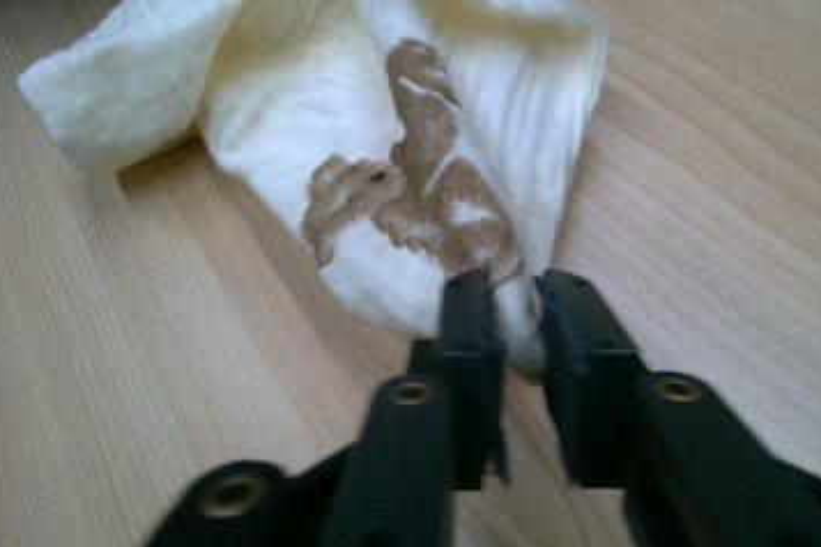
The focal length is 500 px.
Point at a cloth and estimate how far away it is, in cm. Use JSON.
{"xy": [332, 104], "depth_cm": 15.0}
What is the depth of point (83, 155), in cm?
16.7
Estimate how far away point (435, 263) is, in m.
0.102
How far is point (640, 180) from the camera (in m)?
0.157
